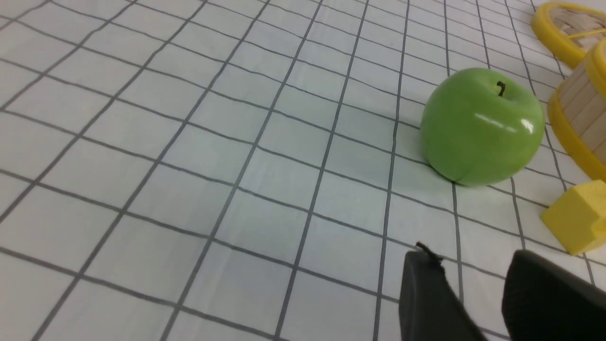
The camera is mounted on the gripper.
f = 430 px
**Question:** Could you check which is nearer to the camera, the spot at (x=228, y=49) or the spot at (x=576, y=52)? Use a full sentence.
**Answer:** Between the spot at (x=576, y=52) and the spot at (x=228, y=49), the nearer to the camera turns out to be the spot at (x=228, y=49).

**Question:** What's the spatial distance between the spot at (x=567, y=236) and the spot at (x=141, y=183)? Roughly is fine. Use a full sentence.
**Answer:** Measured in 3D, the distance from the spot at (x=567, y=236) to the spot at (x=141, y=183) is 28 centimeters.

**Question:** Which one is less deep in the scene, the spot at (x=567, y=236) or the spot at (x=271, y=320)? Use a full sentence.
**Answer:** Of the two, the spot at (x=567, y=236) and the spot at (x=271, y=320), the one nearest the camera is the spot at (x=271, y=320).

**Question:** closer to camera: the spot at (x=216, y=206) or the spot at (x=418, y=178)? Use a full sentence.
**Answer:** Of the spot at (x=216, y=206) and the spot at (x=418, y=178), the camera is closer to the spot at (x=216, y=206).

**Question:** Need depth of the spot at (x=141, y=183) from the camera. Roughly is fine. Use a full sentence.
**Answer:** From the viewpoint of this photo, the spot at (x=141, y=183) is 25 centimeters away.

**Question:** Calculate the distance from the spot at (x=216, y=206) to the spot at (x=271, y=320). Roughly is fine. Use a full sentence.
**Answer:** The 3D distance between the spot at (x=216, y=206) and the spot at (x=271, y=320) comes to 7 centimeters.

